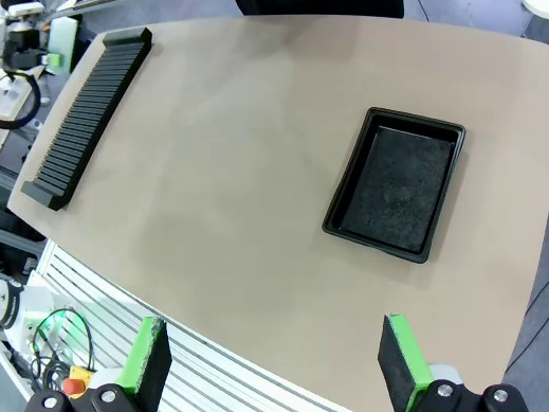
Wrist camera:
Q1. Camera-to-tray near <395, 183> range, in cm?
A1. 48.1

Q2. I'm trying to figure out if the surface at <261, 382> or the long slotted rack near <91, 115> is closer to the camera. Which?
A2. surface at <261, 382>

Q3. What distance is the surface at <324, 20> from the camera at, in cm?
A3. 64.7

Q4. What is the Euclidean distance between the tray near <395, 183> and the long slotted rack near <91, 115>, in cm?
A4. 70.3

